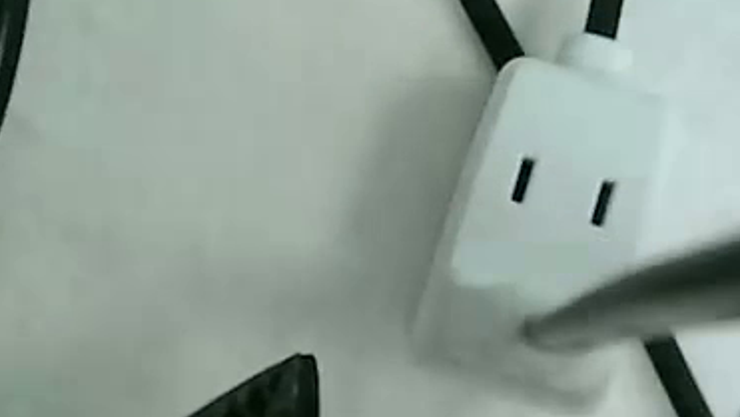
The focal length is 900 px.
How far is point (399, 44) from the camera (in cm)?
15.2
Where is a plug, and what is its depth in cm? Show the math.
Location: (545, 218)
Opposite edges: (459, 184), (638, 240)
Span in the image = √((638 - 459)² + (240 - 184)²) = 188 px
Actual span ≈ 2.8 cm
Depth = focal length · actual span / span in the image = 900 · 2.8 / 188 = 13.4 cm
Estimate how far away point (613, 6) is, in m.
0.151
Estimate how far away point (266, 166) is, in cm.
14.9
